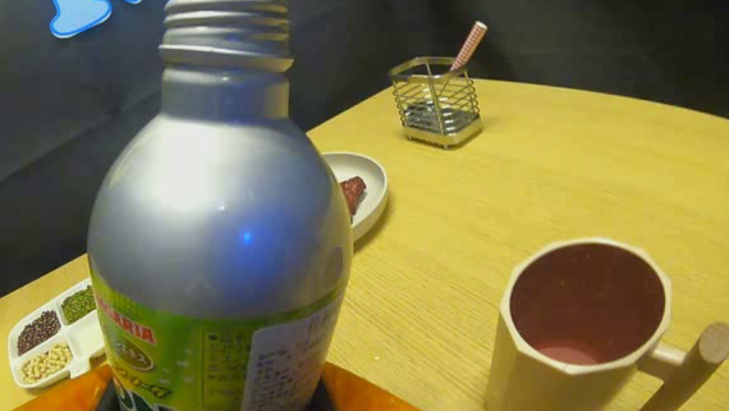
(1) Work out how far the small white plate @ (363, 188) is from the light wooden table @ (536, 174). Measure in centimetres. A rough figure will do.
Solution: 20 cm
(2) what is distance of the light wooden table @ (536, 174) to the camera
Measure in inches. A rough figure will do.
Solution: 18 in
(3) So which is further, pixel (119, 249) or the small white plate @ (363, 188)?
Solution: the small white plate @ (363, 188)
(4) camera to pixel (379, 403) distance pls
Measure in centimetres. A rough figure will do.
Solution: 12 cm
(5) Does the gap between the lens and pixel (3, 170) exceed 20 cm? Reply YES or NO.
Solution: YES
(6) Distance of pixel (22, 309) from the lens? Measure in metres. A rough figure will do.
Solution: 0.39 m
